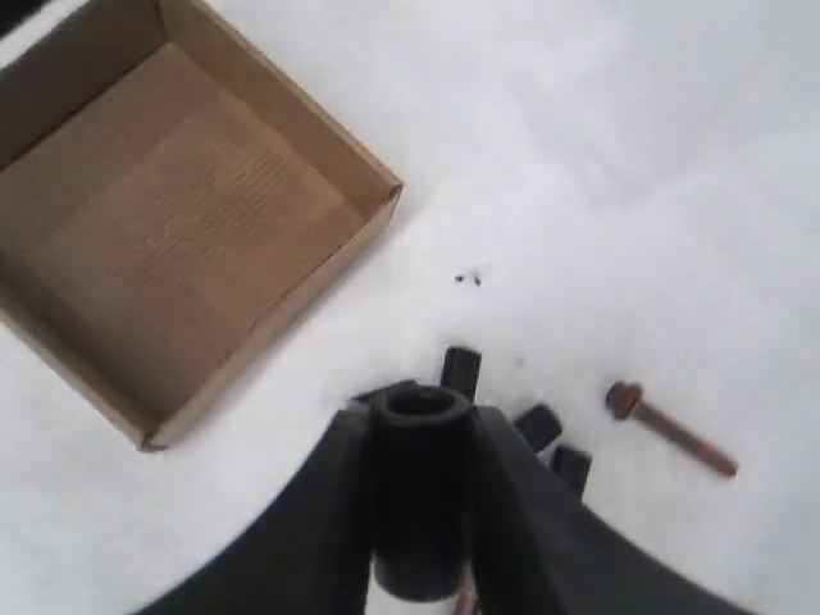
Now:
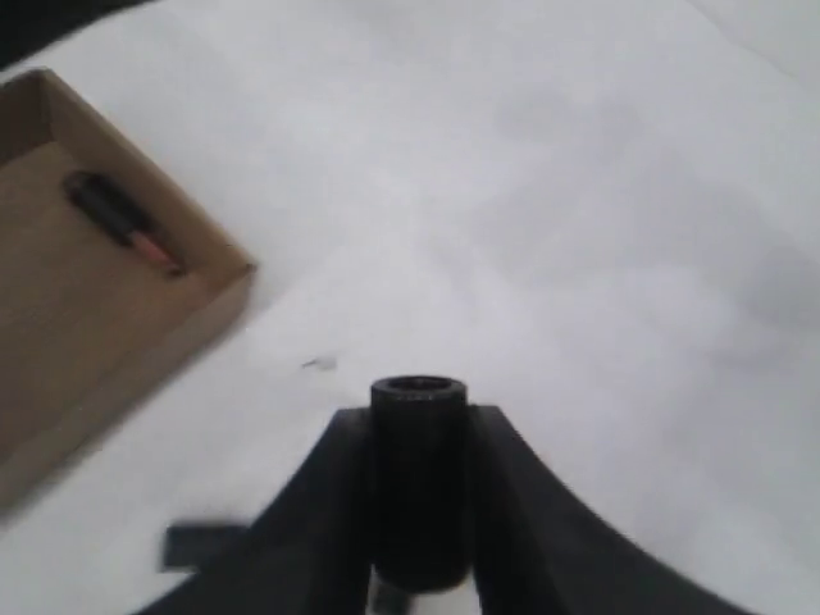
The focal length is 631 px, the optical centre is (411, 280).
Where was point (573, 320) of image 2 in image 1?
[621, 300]
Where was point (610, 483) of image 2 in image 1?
[655, 449]
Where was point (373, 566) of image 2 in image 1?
on the gripper
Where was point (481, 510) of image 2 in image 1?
on the gripper
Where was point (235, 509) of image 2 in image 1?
hidden
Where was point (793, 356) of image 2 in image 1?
out of view
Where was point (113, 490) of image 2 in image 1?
[218, 445]
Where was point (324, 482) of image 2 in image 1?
on the gripper
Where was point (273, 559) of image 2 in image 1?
on the gripper
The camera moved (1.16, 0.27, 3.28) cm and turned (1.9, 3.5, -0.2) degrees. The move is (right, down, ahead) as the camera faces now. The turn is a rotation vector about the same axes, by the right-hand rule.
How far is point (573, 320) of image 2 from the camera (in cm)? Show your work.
Match in image 1: (621, 300)
Lens distortion: small
Corrected for the turn = (621, 300) rotated by (-1.9, -3.5, 0.2) degrees = (579, 321)
Shift in x = 579 − 573 = 6 px, too small to triangulate
Depth by eye ≈ 34.4 cm
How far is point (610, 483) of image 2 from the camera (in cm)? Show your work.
Match in image 1: (655, 449)
Lens distortion: small
Corrected for the turn = (655, 449) rotated by (-1.9, -3.5, 0.2) degrees = (613, 469)
Shift in y = 469 − 483 = -14 px
Pixels from centre = 469 − 280 = 189 px
Depth = (focal length × move down − pixels from centre × move ahead) / shift = (631 × 0.27 − 189 × 3.28) / (-14) = (170.37 − 619.92) / (-14) = -449.55 / (-14) = 32.1 cm
